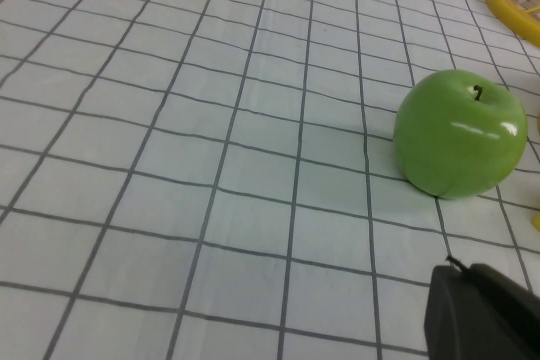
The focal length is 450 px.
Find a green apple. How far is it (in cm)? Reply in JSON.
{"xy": [462, 121], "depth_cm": 26.0}
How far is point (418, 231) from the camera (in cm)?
28.0
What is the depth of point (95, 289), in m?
0.21
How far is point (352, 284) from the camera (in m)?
0.24
